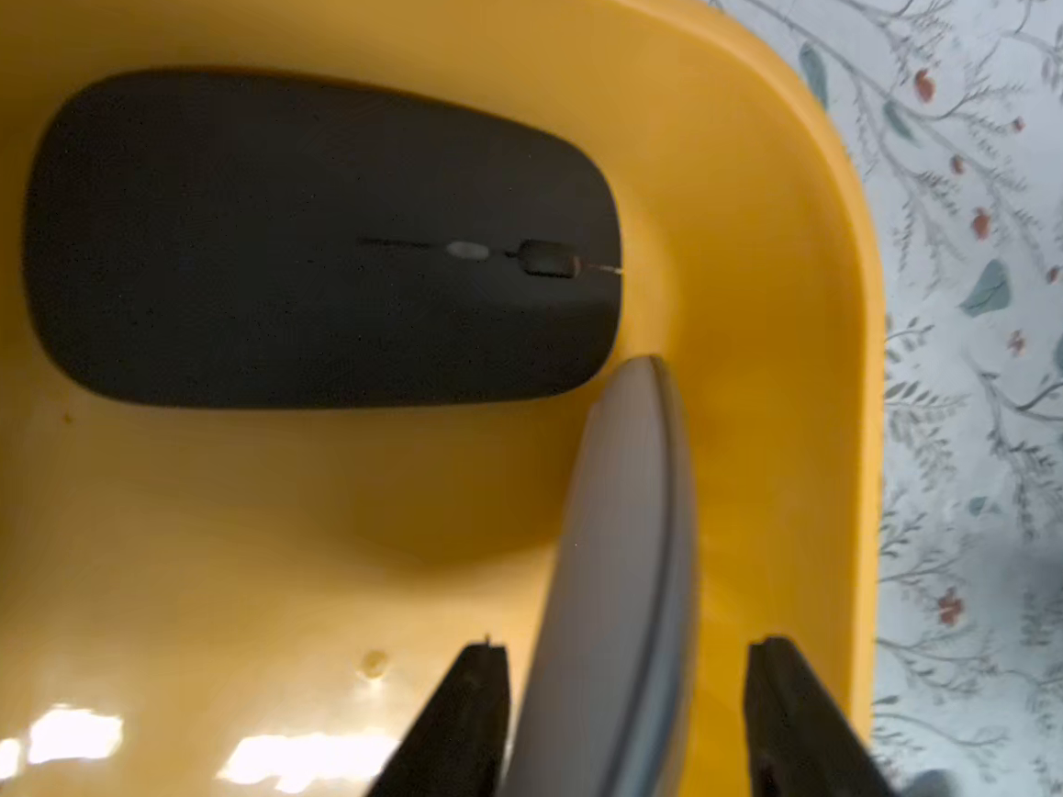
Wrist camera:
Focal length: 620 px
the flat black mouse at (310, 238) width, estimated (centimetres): 5.6
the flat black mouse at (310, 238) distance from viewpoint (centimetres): 11.0
